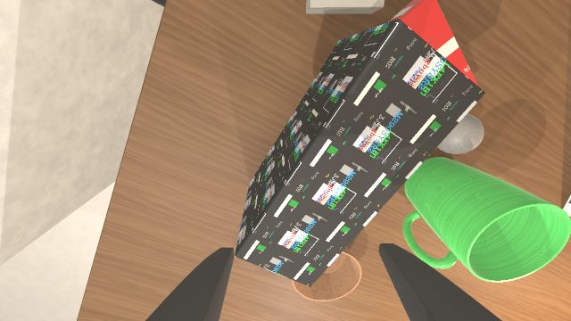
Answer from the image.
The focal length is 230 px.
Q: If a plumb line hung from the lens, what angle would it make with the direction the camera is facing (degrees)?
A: 23 degrees
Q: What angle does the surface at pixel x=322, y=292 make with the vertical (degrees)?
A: 13 degrees
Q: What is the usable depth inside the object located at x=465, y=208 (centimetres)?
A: 12.0 cm
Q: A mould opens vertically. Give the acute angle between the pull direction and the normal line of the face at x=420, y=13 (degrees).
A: 0 degrees
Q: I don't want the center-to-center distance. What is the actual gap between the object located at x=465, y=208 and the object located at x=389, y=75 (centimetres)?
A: 9.8 cm
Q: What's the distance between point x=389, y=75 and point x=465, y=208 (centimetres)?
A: 17.0 cm
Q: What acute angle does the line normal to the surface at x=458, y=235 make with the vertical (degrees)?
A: 89 degrees
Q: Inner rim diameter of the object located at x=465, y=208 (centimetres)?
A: 8.9 cm
